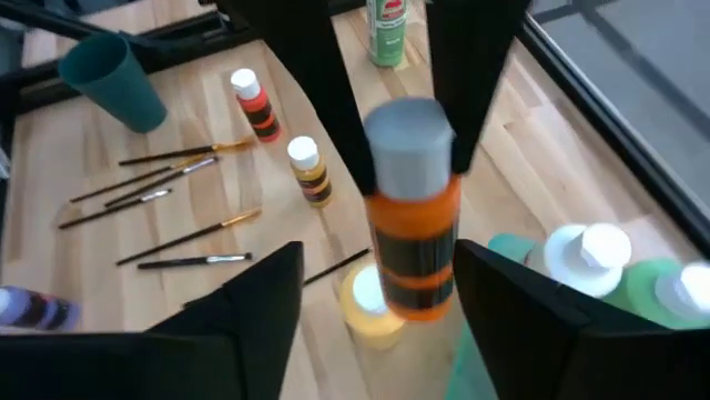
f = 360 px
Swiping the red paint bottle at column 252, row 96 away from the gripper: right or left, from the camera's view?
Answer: left
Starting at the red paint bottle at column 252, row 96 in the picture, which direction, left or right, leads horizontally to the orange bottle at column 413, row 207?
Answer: right
